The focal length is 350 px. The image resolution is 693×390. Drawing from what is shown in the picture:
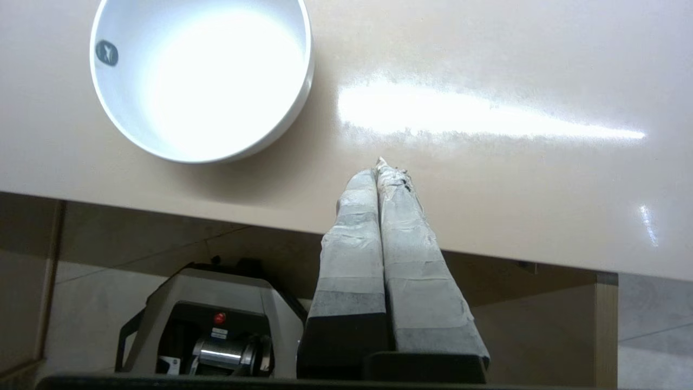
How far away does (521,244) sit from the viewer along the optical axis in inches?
8.11

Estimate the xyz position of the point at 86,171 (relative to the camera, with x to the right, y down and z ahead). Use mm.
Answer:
(-169, -16, 223)

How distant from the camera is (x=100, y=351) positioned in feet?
4.253

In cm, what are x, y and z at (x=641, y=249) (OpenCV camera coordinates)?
(17.2, 3.0, 20.1)

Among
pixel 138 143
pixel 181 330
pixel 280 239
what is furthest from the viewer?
pixel 280 239

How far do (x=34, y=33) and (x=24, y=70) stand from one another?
2.5cm

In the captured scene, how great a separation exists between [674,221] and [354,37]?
0.712 ft

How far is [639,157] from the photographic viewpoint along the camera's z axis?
202 millimetres

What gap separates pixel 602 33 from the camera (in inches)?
7.99

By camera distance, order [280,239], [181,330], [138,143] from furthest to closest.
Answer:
[280,239] > [181,330] > [138,143]

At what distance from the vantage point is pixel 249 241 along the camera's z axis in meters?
1.212

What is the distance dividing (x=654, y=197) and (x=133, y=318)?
1220mm

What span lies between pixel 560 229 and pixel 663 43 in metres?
0.123

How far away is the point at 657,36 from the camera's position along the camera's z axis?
20.1 centimetres

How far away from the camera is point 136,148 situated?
22.2 cm

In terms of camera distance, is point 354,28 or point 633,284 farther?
point 633,284

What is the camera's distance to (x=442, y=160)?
8.24 inches

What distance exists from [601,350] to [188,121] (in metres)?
0.311

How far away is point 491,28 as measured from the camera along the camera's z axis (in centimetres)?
20.7

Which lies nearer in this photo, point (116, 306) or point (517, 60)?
point (517, 60)

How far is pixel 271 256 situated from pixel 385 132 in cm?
105.8

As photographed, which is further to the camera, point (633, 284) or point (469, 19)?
point (633, 284)

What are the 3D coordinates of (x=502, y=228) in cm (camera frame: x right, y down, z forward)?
(9.2, 1.9, 20.7)
